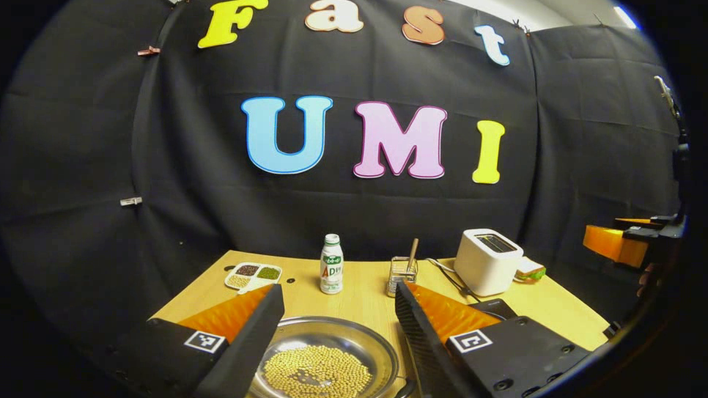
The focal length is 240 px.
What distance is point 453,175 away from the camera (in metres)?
0.854

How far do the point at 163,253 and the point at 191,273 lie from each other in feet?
0.520

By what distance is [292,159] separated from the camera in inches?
30.82

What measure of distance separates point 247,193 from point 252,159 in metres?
0.145

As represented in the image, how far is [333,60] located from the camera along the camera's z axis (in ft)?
2.353

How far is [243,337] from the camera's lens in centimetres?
7.9

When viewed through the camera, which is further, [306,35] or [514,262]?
[306,35]

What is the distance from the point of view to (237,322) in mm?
93

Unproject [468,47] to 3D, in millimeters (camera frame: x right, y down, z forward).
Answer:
(542, -756, 753)

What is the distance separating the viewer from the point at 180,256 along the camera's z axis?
770mm

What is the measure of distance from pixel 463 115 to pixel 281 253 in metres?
0.946

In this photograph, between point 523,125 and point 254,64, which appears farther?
point 523,125

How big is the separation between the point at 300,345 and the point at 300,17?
1.221 metres

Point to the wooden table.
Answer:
(552,310)

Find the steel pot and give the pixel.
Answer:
(328,369)

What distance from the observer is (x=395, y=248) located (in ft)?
2.932

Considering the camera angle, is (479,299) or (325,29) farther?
(325,29)

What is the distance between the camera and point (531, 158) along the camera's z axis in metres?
0.873

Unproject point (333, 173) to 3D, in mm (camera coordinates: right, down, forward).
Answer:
(-74, -103, 823)
